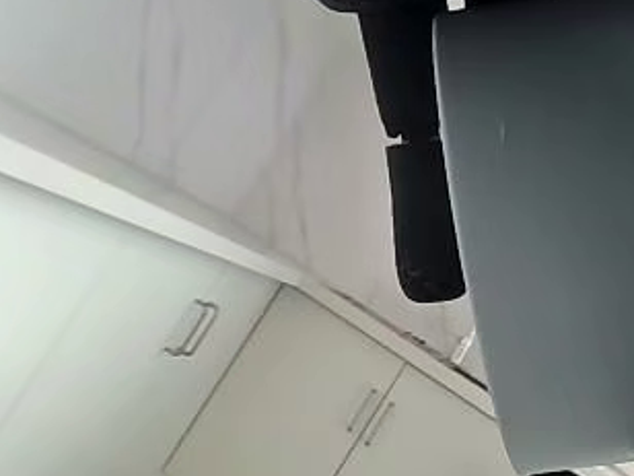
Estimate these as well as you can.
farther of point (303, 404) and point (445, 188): Point (303, 404)
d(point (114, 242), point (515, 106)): 97.5 cm
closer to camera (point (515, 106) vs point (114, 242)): Point (515, 106)
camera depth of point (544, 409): 8.3 cm
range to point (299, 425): 143.6 cm
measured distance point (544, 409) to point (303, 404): 140.3 cm
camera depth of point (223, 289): 128.5 cm
